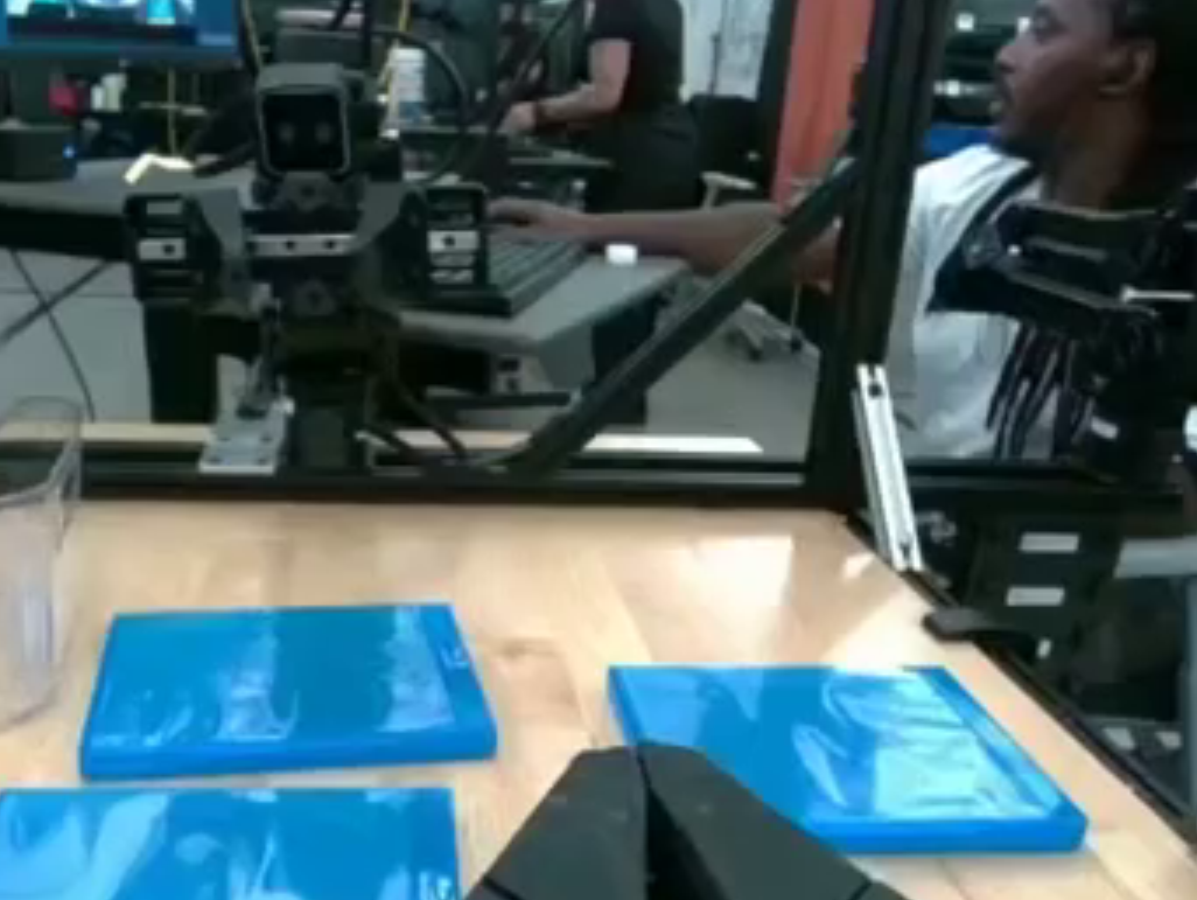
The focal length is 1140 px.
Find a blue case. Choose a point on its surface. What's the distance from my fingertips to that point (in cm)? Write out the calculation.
Where the fingertips would meet: at (625, 774), depth: about 11.0 cm
Blue case: at (267, 688), depth: about 51.2 cm
Ahead = object depth - fingertip depth = 51.2 - 11.0 = 40.2 cm
Right of the fingertips: about -12.4 cm
Down from the fingertips: about 3.1 cm
Distance = sqrt(ahead^2 + right^2 + down^2) = sqrt(40.2^2 + (-12.4)^2 + 3.1^2) = 42.2 cm
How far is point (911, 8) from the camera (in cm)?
70.2
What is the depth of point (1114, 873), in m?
0.426
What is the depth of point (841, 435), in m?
0.802
